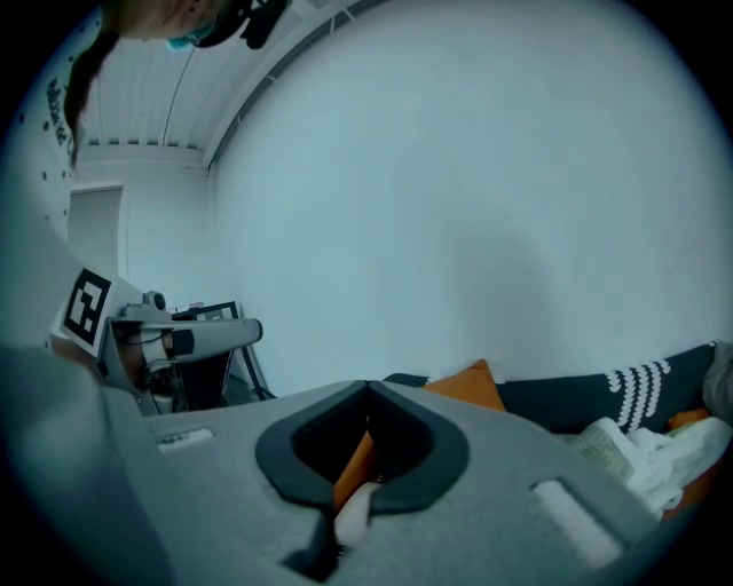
In the depth comparison of the spot at x=498, y=183 and the spot at x=236, y=213, the closer one is the spot at x=498, y=183.
The range from the camera to the spot at x=493, y=314 is sixteen inches.
From the viewpoint of this photo, the spot at x=290, y=145 is twenty-seven inches away.
The spot at x=414, y=331 has a depth from the camera of twenty-one inches.
Taking depth into account, the spot at x=498, y=183 and the spot at x=493, y=314 are fourteen inches apart.
Relative to the camera, the spot at x=448, y=334 sits at a depth of nineteen inches.
